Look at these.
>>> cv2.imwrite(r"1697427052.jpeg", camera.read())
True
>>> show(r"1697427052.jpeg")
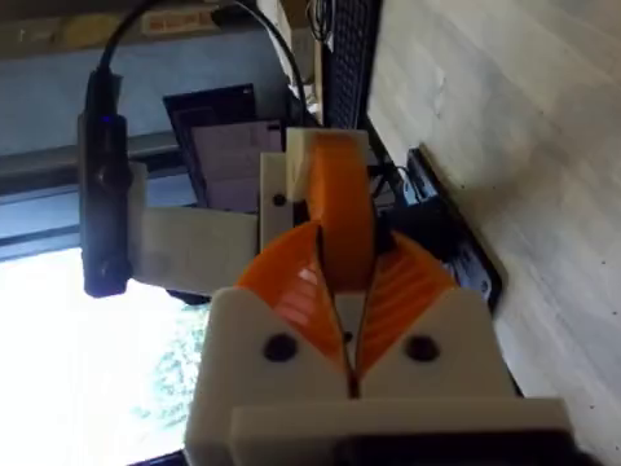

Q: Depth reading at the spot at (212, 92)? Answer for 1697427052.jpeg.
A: ~7.3 ft.
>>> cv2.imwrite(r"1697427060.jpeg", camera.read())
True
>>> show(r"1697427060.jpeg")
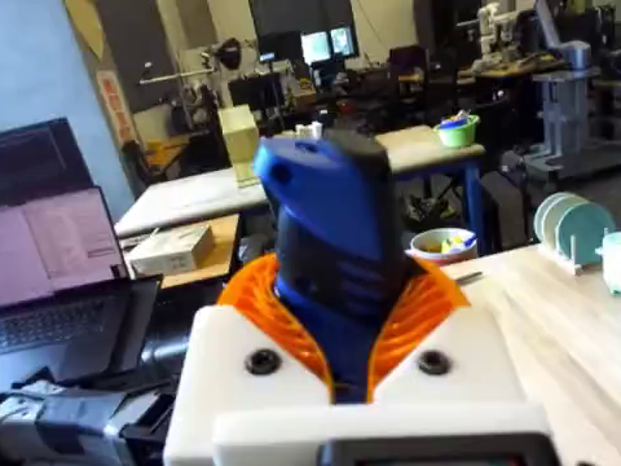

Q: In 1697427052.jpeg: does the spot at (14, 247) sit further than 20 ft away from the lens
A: Nope.
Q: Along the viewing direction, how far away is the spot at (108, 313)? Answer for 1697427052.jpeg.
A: ~11.7 ft.
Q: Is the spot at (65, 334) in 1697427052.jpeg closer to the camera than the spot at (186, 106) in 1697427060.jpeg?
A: Yep.
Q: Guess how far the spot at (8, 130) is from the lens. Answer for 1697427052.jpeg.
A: ~12.1 ft.
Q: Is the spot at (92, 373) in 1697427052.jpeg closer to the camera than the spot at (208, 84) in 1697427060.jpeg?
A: Yep.
